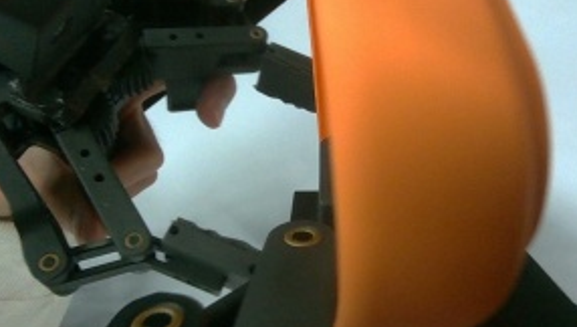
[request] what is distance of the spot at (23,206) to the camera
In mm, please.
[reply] about 137 mm
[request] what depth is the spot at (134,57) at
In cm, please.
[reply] about 17.5 cm
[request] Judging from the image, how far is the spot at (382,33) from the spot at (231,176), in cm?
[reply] about 32.9 cm
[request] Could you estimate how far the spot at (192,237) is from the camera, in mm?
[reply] about 124 mm
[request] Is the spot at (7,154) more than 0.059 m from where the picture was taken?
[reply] yes
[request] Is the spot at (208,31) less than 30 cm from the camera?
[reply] yes
